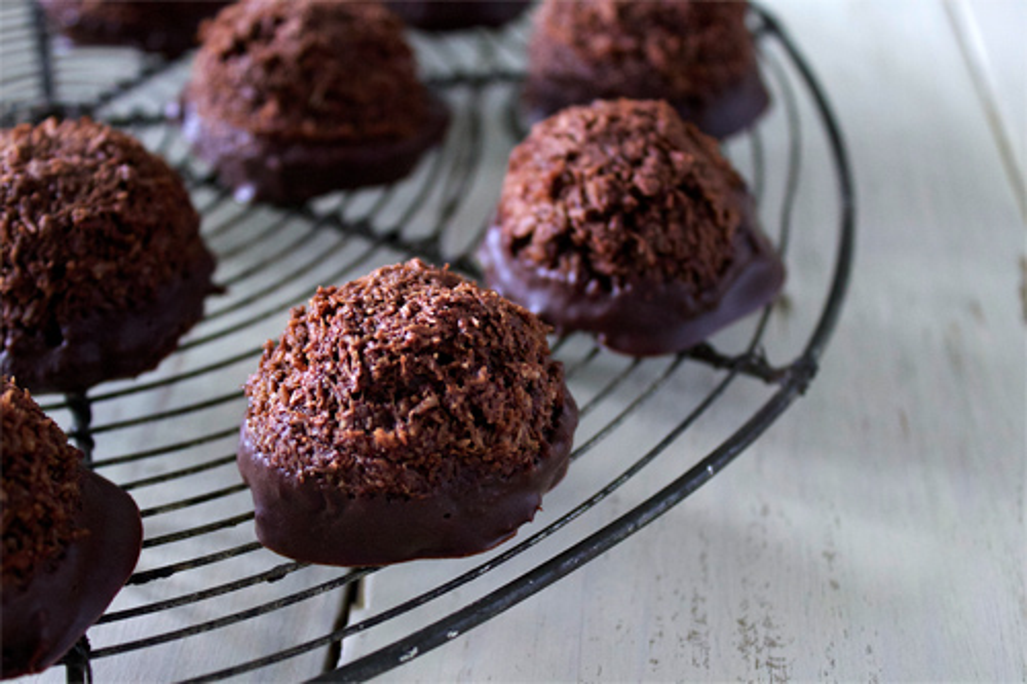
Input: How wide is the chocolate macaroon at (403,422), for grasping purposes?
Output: 4.8 cm
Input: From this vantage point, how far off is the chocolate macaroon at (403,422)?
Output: 21.0 cm
